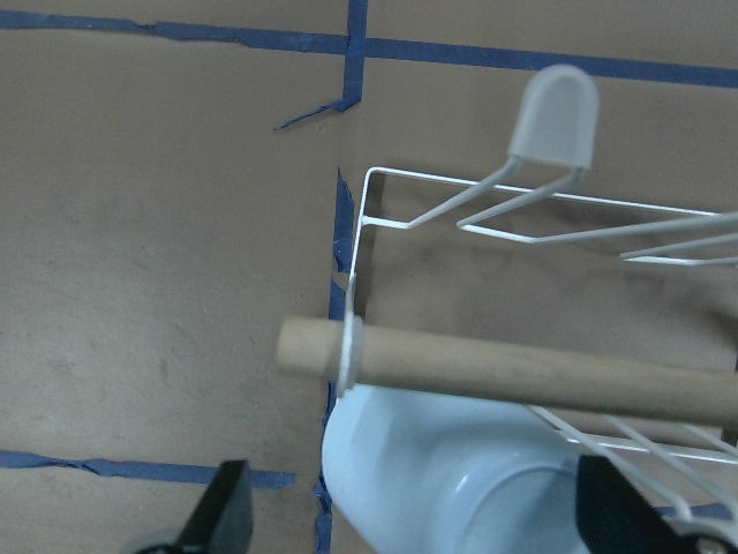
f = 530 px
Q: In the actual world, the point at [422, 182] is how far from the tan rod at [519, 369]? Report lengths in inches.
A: 7.2 inches
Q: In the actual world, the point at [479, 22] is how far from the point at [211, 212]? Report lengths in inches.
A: 6.9 inches
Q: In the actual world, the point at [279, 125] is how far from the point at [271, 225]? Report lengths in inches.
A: 2.1 inches
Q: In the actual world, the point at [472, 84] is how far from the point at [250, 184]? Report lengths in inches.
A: 5.1 inches
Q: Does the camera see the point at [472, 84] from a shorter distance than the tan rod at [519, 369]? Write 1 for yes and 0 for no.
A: 0
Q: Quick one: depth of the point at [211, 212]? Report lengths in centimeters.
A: 28.7 centimeters
